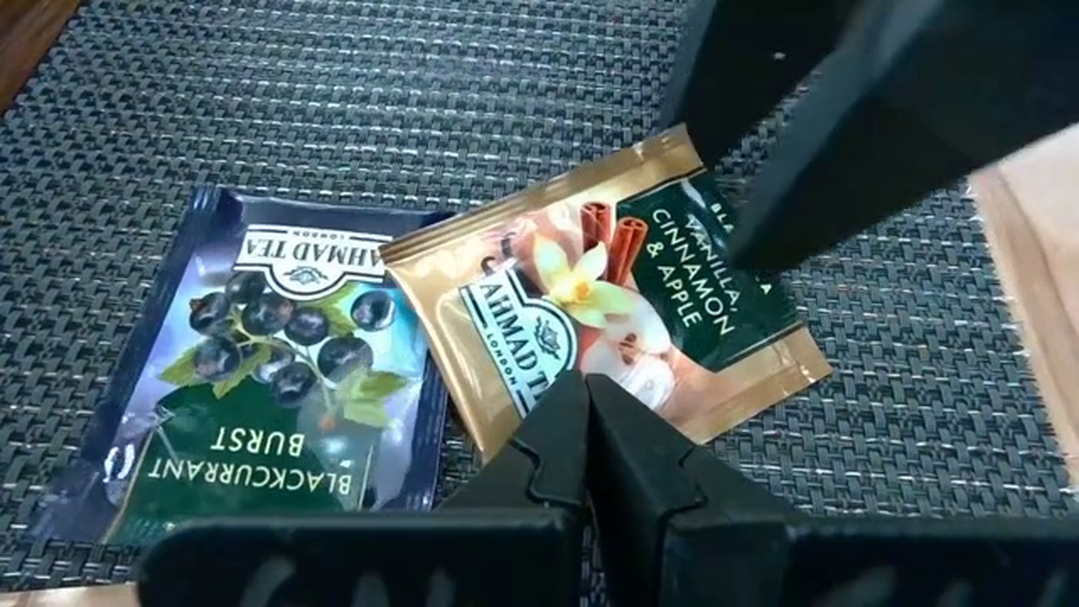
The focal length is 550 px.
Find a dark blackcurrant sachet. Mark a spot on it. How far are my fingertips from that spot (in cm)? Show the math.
Where the fingertips would meet: pixel (594, 404), depth ≈ 11.0 cm
Dark blackcurrant sachet: pixel (272, 413), depth ≈ 10.5 cm
Ahead = object depth - fingertip depth = 10.5 - 11.0 = -0.5 cm
Right of the fingertips ≈ -6.2 cm
Down from the fingertips ≈ 0.1 cm
Distance = √(ahead² + right² + down²) = √((-0.5)² + (-6.2)² + 0.1²) = 6.2 cm
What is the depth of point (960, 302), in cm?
12.3
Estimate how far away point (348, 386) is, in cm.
10.7
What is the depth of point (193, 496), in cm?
9.8
